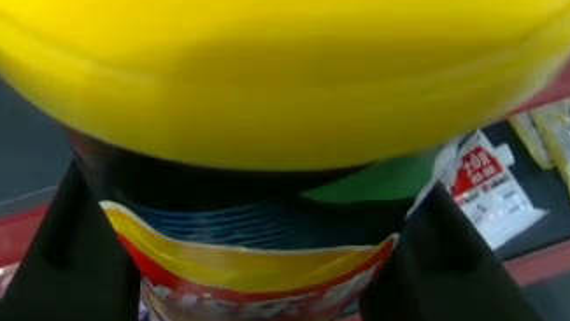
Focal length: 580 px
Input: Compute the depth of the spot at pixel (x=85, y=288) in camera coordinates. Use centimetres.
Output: It's about 7.5 cm away.
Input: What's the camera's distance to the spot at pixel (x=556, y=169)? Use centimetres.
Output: The camera is 85.8 cm from the spot at pixel (x=556, y=169).
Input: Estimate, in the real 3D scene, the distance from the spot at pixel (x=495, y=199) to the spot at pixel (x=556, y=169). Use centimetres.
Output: Roughly 11.9 cm in a straight line.
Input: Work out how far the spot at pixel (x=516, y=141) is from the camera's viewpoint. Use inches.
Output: Approximately 34.4 in.
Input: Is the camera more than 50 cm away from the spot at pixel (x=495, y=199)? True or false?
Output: True
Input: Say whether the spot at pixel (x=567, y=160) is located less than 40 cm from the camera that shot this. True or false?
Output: False
